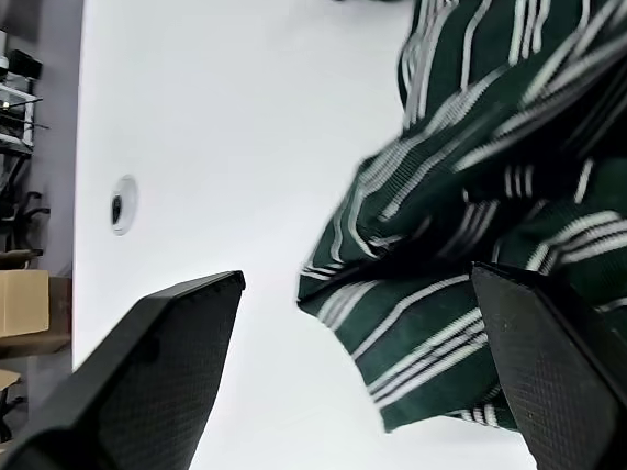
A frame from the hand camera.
Operator: I'd like the distance from the camera to the spot at pixel <403, 323>. (in millimeters) Number only.
Robot: 134
Operator: The spot at pixel <215, 390> and the spot at pixel <198, 211>: which of them is farther from the lens?
Robot: spot at pixel <198, 211>
Operator: Which lies at the greater depth: the spot at pixel <247, 135> or the spot at pixel <416, 469>?
Robot: spot at pixel <247, 135>
